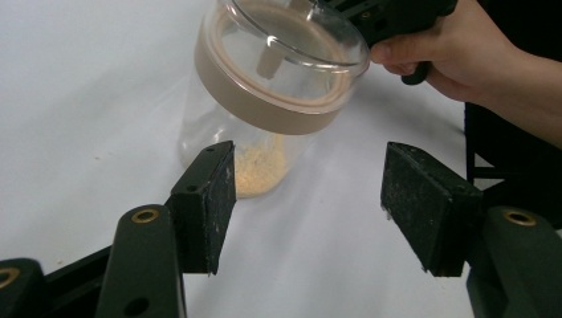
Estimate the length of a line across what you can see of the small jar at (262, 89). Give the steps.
True span ≈ 6.6 cm
Endpoints: (195, 49), (324, 126)
Span in pixels = √((324 - 195)² + (126 - 49)²) = 150 px
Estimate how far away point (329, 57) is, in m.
0.157
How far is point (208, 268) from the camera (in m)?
0.077
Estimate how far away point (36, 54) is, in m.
0.189
